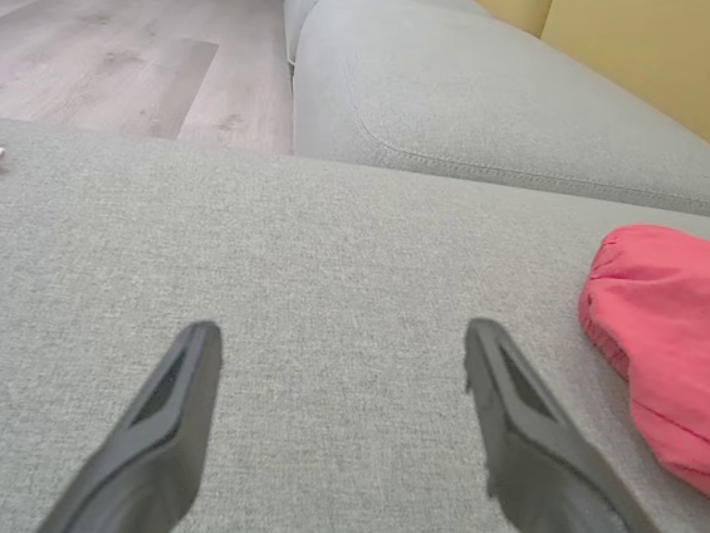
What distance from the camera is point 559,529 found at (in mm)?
76

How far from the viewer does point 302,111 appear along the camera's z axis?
3.614 ft

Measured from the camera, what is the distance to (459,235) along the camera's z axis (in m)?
0.355

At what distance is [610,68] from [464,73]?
1.907 ft

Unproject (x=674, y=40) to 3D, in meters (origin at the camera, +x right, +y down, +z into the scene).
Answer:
(0.553, -0.391, 1.081)

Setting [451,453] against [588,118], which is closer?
[451,453]

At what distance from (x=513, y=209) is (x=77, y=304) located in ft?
0.954

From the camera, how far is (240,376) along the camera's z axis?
0.225m

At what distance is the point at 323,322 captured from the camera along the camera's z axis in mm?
260

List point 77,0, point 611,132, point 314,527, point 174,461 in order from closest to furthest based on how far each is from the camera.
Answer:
point 174,461 → point 314,527 → point 611,132 → point 77,0

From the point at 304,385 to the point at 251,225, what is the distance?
120mm

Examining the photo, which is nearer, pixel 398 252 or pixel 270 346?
pixel 270 346

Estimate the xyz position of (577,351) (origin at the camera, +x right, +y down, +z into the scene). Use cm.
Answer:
(10.0, 3.8, 27.6)

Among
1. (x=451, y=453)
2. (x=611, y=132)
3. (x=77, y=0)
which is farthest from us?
(x=77, y=0)

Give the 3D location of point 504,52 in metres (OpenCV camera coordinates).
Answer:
(0.254, -0.364, 1.061)

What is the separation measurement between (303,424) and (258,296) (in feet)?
0.242

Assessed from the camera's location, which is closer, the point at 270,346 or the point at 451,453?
the point at 451,453

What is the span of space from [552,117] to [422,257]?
1.625 ft

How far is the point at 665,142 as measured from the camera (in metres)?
0.779

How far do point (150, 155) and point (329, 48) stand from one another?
72.3cm

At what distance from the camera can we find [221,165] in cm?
39.8

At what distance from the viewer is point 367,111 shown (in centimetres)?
71.3

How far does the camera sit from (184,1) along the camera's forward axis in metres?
2.872
